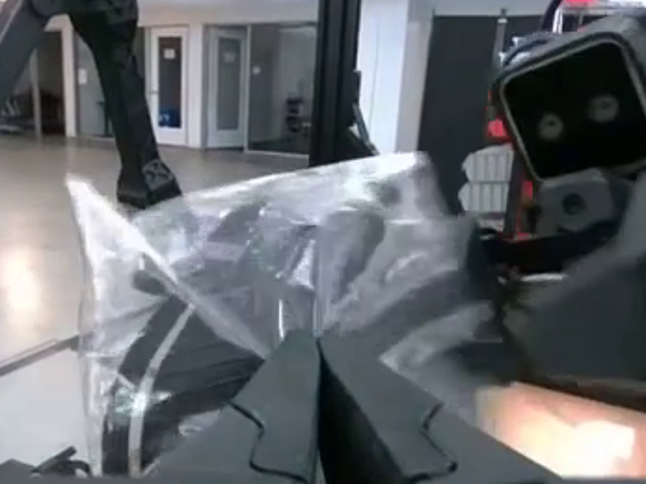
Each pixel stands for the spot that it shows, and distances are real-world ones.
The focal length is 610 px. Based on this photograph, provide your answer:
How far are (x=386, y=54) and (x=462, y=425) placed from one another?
526.7 cm

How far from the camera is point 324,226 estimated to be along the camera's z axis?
0.130 metres

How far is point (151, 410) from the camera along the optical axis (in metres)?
0.111

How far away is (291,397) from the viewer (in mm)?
77

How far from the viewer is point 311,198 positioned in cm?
13.3

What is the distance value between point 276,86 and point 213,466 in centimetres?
545.6

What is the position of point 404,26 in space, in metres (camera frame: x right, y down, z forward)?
(0.646, -1.745, 5.018)

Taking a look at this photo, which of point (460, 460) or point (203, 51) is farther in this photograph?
point (203, 51)

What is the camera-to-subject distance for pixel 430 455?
0.064 m

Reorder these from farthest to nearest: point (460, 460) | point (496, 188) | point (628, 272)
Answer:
point (496, 188)
point (628, 272)
point (460, 460)

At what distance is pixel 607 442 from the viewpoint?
52.5 cm

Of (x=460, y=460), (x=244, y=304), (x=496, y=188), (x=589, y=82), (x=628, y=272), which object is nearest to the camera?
(x=460, y=460)

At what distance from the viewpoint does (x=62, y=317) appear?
8.922ft

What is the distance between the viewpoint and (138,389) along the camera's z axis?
0.112 metres

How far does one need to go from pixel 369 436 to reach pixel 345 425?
0.036 feet

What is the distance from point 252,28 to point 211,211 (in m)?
5.446

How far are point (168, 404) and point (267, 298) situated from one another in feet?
0.094

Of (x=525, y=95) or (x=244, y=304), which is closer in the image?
(x=244, y=304)

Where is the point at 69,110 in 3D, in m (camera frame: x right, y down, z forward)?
(-2.257, -1.170, 5.140)

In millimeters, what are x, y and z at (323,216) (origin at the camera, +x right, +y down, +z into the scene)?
(0, -5, 132)

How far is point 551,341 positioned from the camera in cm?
14.2

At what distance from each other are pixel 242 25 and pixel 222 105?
705 millimetres

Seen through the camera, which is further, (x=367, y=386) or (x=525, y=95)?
(x=525, y=95)
